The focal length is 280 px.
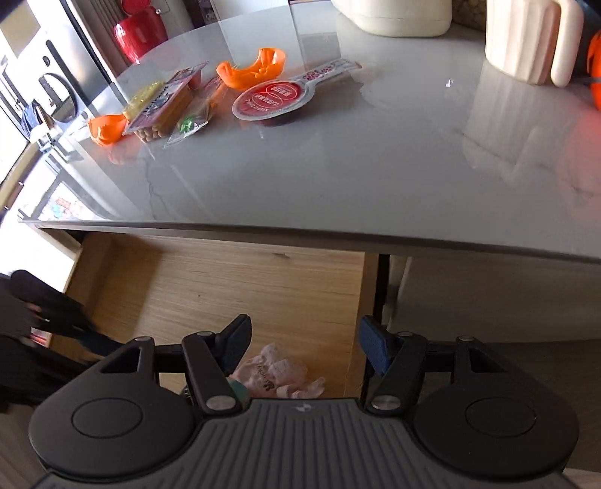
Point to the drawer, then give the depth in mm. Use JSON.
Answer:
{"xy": [244, 286], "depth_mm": 289}

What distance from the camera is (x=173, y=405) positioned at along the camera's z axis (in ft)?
0.169

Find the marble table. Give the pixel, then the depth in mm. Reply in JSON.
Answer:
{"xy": [338, 181], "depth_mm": 136}

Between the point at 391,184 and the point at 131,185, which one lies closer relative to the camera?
the point at 391,184

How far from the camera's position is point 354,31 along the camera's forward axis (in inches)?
9.68

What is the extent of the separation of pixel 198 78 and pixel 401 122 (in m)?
0.206

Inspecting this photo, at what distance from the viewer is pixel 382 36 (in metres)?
0.226

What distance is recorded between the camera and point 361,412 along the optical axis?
0.053 metres

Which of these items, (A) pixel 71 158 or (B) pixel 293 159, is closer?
(B) pixel 293 159

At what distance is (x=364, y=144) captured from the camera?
0.145 metres

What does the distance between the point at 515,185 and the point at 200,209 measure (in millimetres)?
177

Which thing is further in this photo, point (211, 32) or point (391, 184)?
point (211, 32)

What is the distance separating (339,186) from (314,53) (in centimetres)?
18.3

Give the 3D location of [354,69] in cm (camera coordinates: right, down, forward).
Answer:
(4.4, -14.9, 18.6)

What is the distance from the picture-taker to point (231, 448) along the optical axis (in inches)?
1.64

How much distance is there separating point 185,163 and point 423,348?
0.578 feet

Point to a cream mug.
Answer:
[533,38]

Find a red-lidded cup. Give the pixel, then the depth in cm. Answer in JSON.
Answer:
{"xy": [271, 100], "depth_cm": 17.2}

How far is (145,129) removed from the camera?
195mm

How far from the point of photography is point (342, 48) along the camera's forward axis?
217 millimetres

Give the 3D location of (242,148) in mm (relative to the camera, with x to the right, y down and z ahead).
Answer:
(-37, -67, 164)
